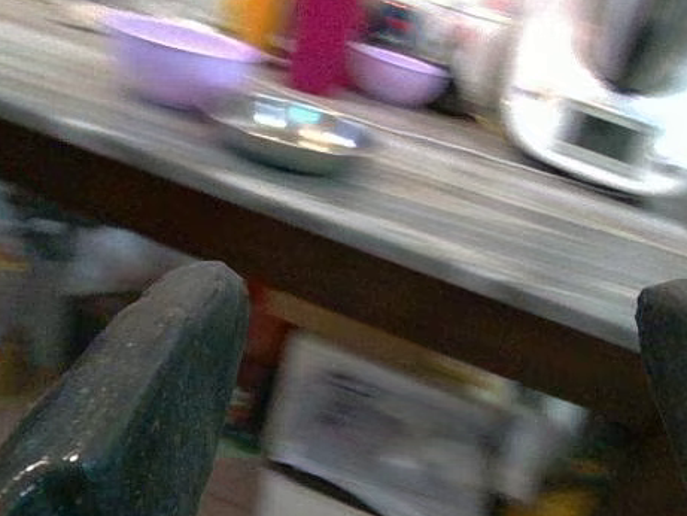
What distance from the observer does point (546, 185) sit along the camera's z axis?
28.68 inches

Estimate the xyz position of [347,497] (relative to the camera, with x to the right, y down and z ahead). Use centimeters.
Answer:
(0.8, 33.6, 84.9)

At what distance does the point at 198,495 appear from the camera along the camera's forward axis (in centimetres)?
8.2

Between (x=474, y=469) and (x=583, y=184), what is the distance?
44.5cm

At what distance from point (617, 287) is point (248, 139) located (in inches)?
12.48

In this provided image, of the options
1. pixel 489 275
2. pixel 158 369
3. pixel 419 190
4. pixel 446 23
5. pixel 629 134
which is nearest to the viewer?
pixel 158 369

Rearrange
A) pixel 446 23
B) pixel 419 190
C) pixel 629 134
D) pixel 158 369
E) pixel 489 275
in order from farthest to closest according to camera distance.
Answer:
pixel 446 23, pixel 629 134, pixel 419 190, pixel 489 275, pixel 158 369

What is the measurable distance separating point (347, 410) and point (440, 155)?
437 mm

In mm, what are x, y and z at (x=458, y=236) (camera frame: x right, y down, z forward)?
(92, -18, 474)

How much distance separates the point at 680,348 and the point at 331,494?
2.747ft

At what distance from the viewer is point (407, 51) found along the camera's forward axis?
0.98m

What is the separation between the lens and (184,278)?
8.7cm

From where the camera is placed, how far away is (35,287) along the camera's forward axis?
1.07 meters

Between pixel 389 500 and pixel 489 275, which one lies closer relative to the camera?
pixel 489 275

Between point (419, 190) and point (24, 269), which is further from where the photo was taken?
point (24, 269)

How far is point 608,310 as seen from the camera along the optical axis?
1.384ft

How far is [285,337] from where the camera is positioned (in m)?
1.08

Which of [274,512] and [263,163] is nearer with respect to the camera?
[263,163]

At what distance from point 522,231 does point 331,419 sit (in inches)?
19.81

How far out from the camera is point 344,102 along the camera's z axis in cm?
83.4

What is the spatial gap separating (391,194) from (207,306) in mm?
450

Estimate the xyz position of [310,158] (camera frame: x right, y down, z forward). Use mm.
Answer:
(-25, -80, 487)

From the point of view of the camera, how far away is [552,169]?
779mm
